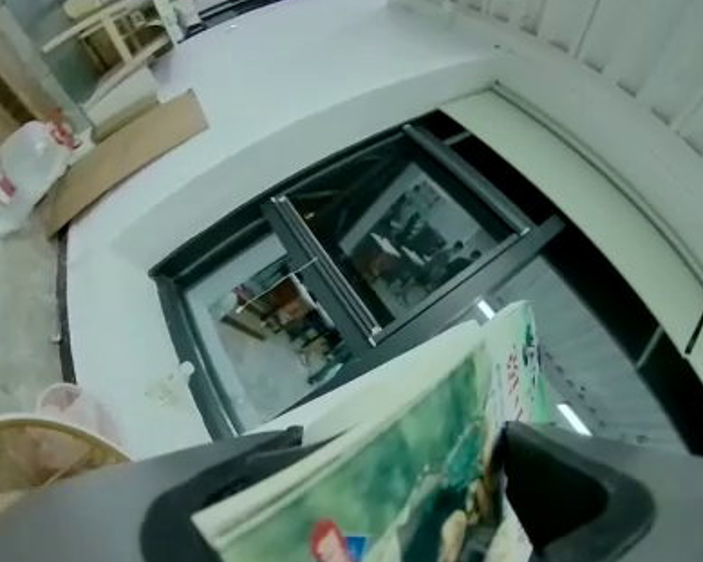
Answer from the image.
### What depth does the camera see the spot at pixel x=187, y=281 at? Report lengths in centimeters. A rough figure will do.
132 cm

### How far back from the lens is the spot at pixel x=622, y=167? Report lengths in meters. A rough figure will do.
0.90 m

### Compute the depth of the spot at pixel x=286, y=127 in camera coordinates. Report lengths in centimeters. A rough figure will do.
105 cm

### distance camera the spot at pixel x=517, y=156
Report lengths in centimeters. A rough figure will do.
108 cm

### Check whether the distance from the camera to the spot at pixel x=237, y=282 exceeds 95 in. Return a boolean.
false

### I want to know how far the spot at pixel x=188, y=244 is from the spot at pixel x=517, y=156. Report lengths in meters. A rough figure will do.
1.59 m

